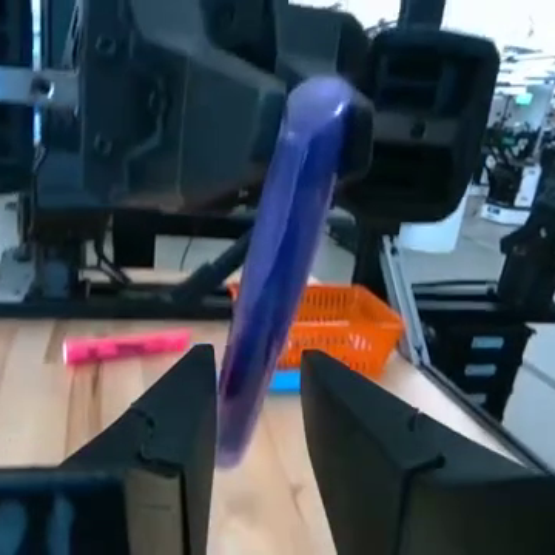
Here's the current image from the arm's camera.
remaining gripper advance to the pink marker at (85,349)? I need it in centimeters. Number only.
30.2

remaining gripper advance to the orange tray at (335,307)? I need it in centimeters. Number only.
40.0

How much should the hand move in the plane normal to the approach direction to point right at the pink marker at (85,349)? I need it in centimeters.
13.0 to the left, then 15.3 down

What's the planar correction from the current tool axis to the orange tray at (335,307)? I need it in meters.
0.113 to the right, then 0.153 down

